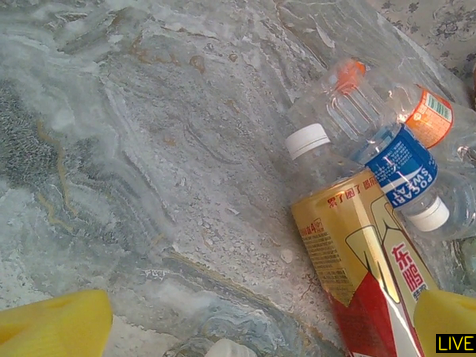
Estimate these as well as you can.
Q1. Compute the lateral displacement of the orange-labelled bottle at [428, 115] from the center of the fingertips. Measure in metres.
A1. 0.15 right

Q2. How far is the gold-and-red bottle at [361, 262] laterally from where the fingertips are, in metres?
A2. 0.06 right

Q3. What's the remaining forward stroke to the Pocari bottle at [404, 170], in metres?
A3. 0.15

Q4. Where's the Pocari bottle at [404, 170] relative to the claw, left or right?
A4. right

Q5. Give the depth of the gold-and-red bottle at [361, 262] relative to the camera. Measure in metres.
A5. 0.19

